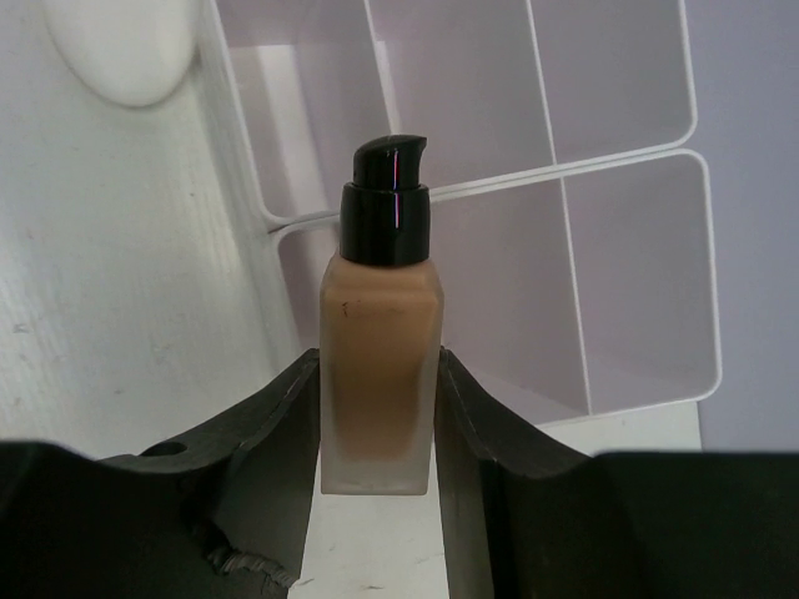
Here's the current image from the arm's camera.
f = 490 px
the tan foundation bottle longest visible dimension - 98 millimetres
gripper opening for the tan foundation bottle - 30 millimetres
